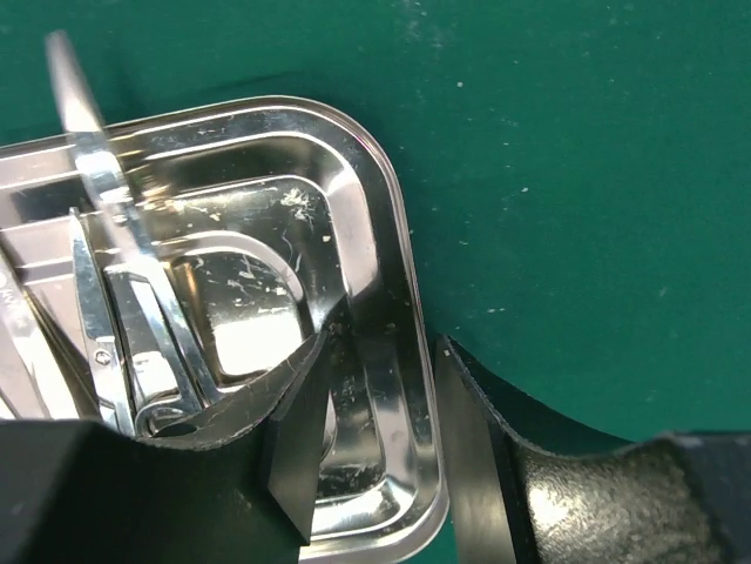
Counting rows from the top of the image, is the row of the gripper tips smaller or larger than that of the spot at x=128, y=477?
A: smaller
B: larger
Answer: A
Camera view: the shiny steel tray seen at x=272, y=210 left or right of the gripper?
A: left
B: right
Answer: A
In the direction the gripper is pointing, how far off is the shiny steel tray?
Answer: 0.025 meters
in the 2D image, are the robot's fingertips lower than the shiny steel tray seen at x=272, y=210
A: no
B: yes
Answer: B
